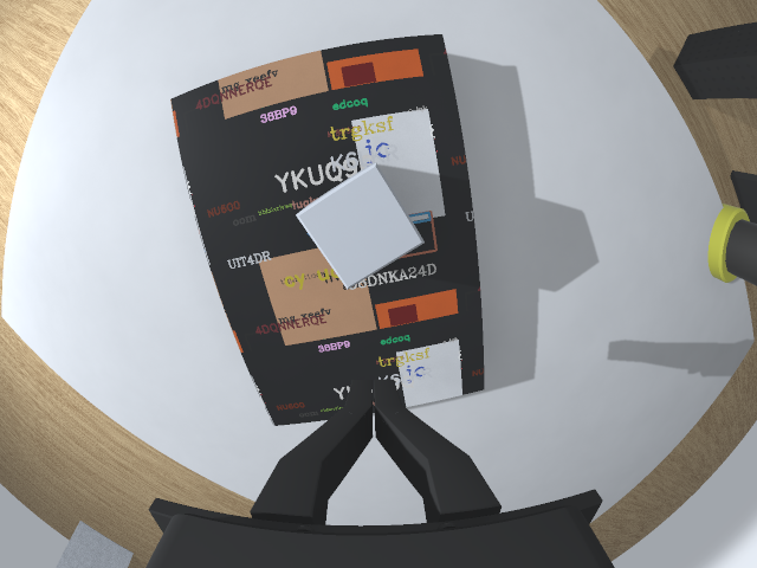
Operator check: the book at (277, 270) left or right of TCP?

left

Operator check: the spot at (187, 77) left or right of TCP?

left

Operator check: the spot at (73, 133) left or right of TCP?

left

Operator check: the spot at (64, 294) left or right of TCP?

left

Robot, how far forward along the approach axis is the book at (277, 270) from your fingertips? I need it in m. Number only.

0.065

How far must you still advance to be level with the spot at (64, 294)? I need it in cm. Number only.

8.5

